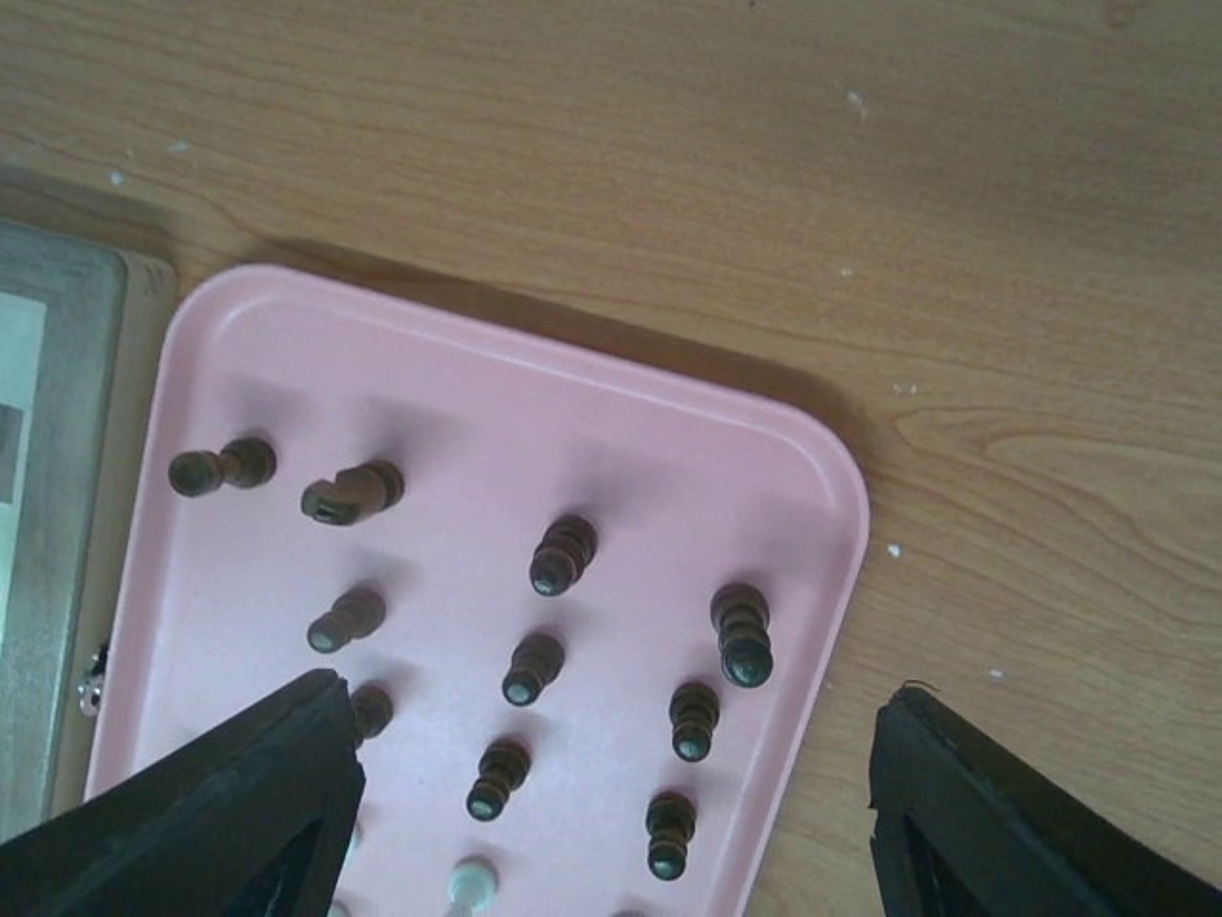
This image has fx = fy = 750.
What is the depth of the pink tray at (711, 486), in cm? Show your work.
Physical size ≈ 22.0 cm
Edge pixels: (130, 541), (804, 724)
Size in pixels = √((804 - 130)² + (724 - 541)²) = 698 px
Distance = focal length · physical size / size in pixels = 750 · 22.0 / 698 = 23.6 cm
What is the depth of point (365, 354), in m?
0.234
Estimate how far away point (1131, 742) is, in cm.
21.9
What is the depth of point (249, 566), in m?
0.248
